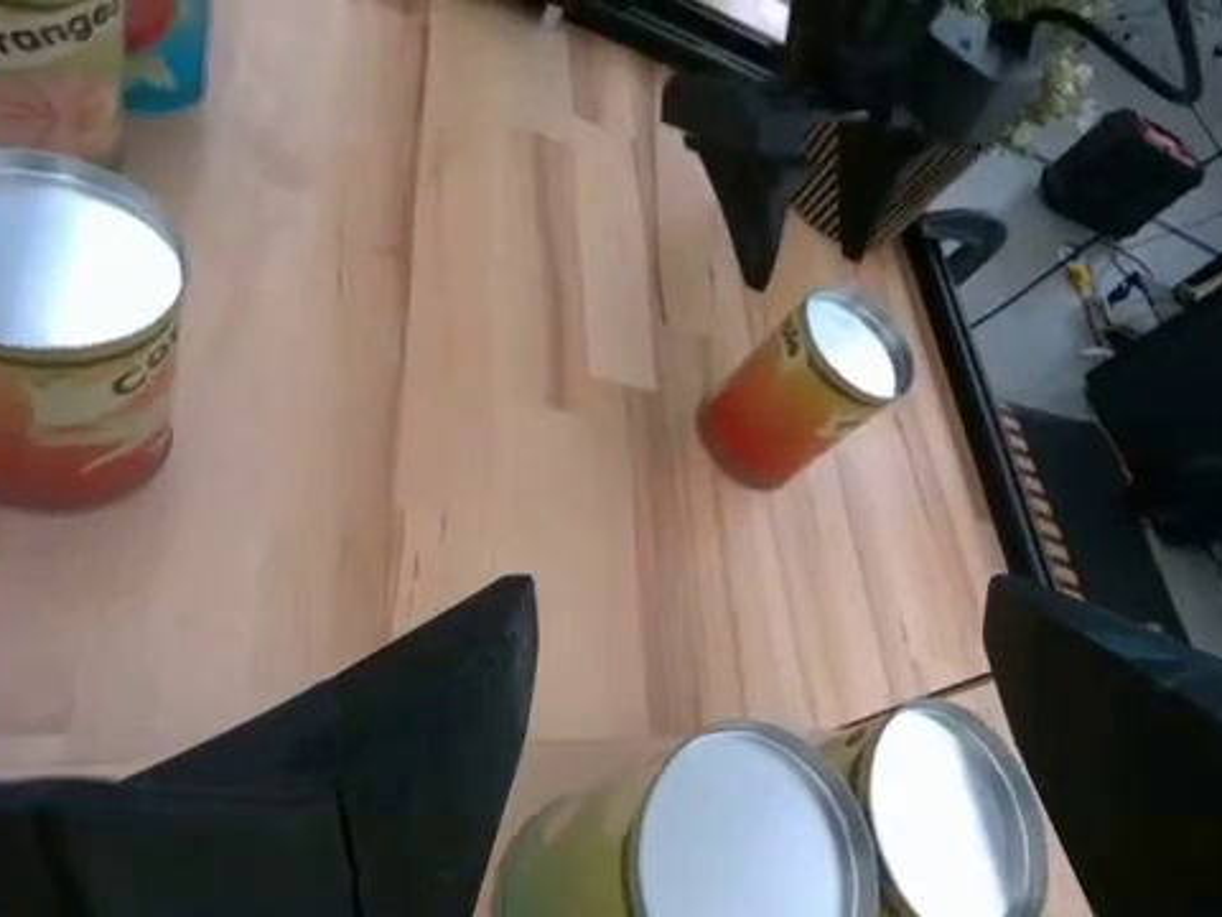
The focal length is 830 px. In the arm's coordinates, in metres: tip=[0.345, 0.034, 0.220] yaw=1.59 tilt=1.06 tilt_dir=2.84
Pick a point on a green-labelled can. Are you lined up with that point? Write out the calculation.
Green-labelled can: pixel (8, 64)
Spot straight below the gripper: (384, 861)
Gap right in the image ≈ -0.188 m
Gap up in the image ≈ 0.218 m
Image right, in the arm's axes = (cos(yaw), sin(yaw)) = (cos(1.59), sin(1.59)) = (-0.019, 1.000)
Image up, in the arm's axes = (-sin(yaw), cos(yaw)) = (-1.000, -0.019)
Move = gap right × image right + gap up × image up = -0.188 × (-0.019, 1.000) + 0.218 × (-1.000, -0.019) = (-0.214, -0.192) m
New position = tip + move = (0.345, 0.034) + (-0.214, -0.192) = (0.131, -0.158) m
Distance to move = √((-0.214)² + (-0.192)²) = 0.288 m
Lined up (within 0.02 m)? 0.288 ≥ 0.02, so no
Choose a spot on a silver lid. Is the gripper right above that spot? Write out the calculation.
Silver lid: pixel (31, 243)
Spot straight below the gripper: (384, 861)
Gap right in the image ≈ -0.144 m
Gap up in the image ≈ 0.126 m
Image right, in the arm's axes = (cos(yaw), sin(yaw)) = (cos(1.59), sin(1.59)) = (-0.019, 1.000)
Image up, in the arm's axes = (-sin(yaw), cos(yaw)) = (-1.000, -0.019)
Move = gap right × image right + gap up × image up = -0.144 × (-0.019, 1.000) + 0.126 × (-1.000, -0.019) = (-0.123, -0.146) m
New position = tip + move = (0.345, 0.034) + (-0.123, -0.146) = (0.222, -0.112) m
Distance to move = √((-0.123)² + (-0.146)²) = 0.191 m
Lined up (within 0.02 m)? 0.191 ≥ 0.02, so no
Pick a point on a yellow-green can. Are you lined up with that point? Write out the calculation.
Yellow-green can: pixel (721, 831)
Spot straight below the gripper: (384, 861)
Gap right in the image ≈ 0.051 m
Gap up in the image ≈ -0.007 m, ignoring height (the point only appears above the landing spot because of the viewpoint)
Image right, in the arm's axes = (cos(yaw), sin(yaw)) = (cos(1.59), sin(1.59)) = (-0.019, 1.000)
Image up, in the arm's axes = (-sin(yaw), cos(yaw)) = (-1.000, -0.019)
Move = gap right × image right + gap up × image up = 0.051 × (-0.019, 1.000) + (-0.007) × (-1.000, -0.019) = (0.006, 0.051) m
New position = tip + move = (0.345, 0.034) + (0.006, 0.051) = (0.351, 0.085) m
Distance to move = √(0.006² + 0.051²) = 0.051 m
Lined up (within 0.02 m)? 0.051 ≥ 0.02, so no
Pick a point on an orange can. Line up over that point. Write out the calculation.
Orange can: pixel (823, 373)
Spot straight below the gripper: (384, 861)
Gap right in the image ≈ 0.134 m
Gap up in the image ≈ 0.205 m
Image right, in the arm's axes = (cos(yaw), sin(yaw)) = (cos(1.59), sin(1.59)) = (-0.019, 1.000)
Image up, in the arm's axes = (-sin(yaw), cos(yaw)) = (-1.000, -0.019)
Move = gap right × image right + gap up × image up = 0.134 × (-0.019, 1.000) + 0.205 × (-1.000, -0.019) = (-0.208, 0.130) m
New position = tip + move = (0.345, 0.034) + (-0.208, 0.130) = (0.137, 0.164) m
Distance to move = √((-0.208)² + 0.130²) = 0.245 m
Lined up before the move (within 0.02 m)? 0.245 ≥ 0.02, so no
